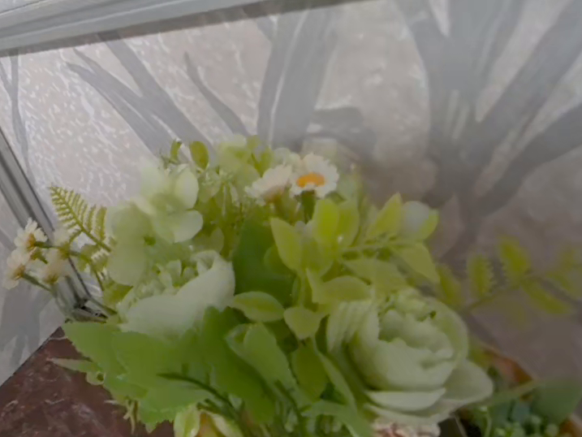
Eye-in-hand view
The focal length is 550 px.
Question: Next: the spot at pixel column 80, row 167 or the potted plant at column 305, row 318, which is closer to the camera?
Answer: the potted plant at column 305, row 318

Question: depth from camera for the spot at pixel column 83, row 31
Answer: 0.443 meters

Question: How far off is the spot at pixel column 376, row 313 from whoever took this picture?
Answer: 0.218 meters

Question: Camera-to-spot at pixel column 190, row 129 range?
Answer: 0.470 meters

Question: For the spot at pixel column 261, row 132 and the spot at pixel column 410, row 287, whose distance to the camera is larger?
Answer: the spot at pixel column 261, row 132

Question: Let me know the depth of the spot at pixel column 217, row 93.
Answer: 0.429 meters

